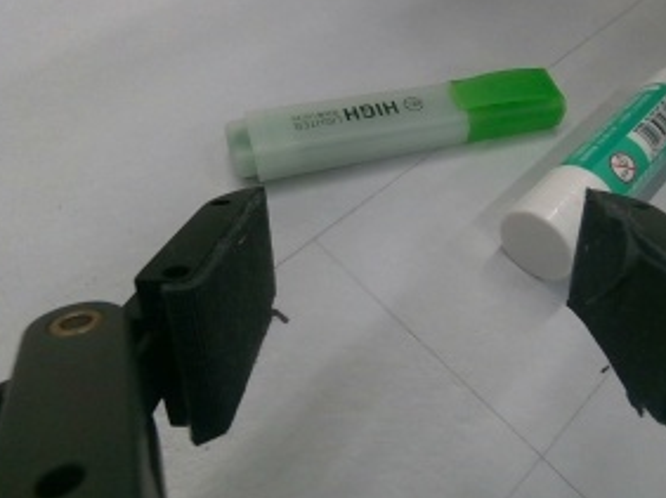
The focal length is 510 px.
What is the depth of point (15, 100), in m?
0.184
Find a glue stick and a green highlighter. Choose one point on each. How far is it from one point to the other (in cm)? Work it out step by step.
Glue stick: pixel (608, 164), depth ≈ 15.5 cm
Green highlighter: pixel (397, 121), depth ≈ 17.4 cm
Offset across the image ≈ 6.6 cm
Depth offset = 17.4 - 15.5 = 1.9 cm
Straight-line distance = √(offset across the image² + depth offset²) = √(6.6² + 1.9²) = 6.9 cm
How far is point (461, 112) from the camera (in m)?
0.178
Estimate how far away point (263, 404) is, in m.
0.137
